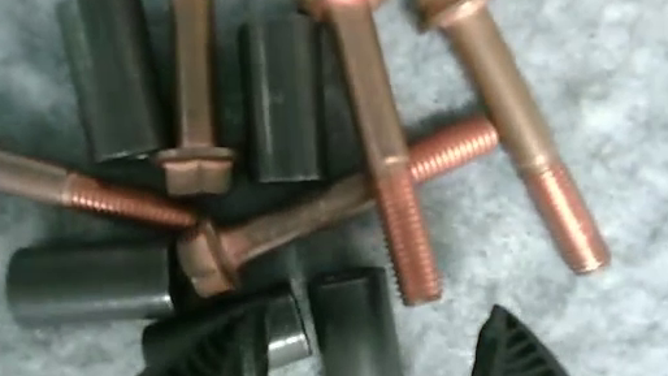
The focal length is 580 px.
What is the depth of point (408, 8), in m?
0.13
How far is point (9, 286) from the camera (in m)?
0.12
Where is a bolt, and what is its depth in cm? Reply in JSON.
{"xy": [374, 132], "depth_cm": 11.8}
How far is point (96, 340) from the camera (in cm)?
13.3
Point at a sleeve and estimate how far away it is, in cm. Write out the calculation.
Location: (358, 372)
Edges: (321, 361), (397, 346)
Size in pixels = √((397 - 321)² + (361 - 346)²) = 77 px
Physical size ≈ 1.7 cm
Depth = focal length · physical size / size in pixels = 580 · 1.7 / 77 = 12.8 cm
